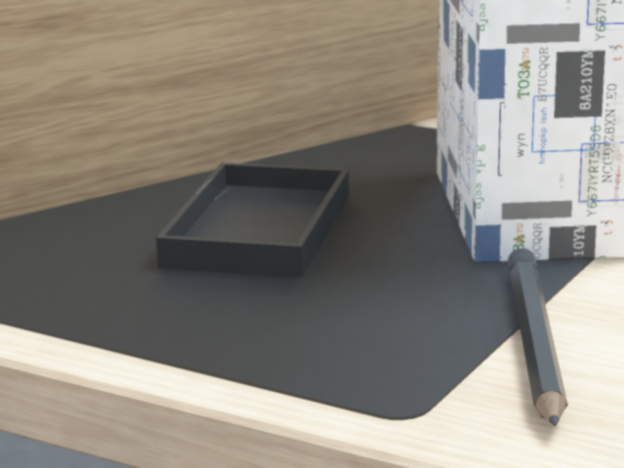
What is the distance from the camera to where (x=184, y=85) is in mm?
678

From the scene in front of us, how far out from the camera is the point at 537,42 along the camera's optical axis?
55.9cm

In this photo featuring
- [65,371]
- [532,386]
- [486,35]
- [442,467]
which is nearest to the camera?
[442,467]

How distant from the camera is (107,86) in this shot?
2.150 feet

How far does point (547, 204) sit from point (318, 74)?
0.17m

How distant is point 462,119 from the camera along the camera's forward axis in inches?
23.82

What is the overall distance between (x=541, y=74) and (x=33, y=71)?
0.21 metres

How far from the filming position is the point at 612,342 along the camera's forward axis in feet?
1.71

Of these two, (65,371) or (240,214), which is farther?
(240,214)

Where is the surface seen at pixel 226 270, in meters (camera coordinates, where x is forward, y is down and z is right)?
(0.584, 0.014, -0.032)

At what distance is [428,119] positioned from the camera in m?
0.77

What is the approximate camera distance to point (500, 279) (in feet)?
1.88

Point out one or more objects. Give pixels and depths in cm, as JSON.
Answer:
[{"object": "pencil", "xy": [536, 336], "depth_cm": 50.1}]

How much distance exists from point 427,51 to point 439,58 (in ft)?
0.30

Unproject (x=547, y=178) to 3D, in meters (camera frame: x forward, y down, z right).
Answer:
(0.577, -0.021, 0.088)

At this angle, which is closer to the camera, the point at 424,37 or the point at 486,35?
the point at 486,35

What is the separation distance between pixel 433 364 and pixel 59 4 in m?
0.23

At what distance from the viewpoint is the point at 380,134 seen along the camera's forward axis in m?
0.75
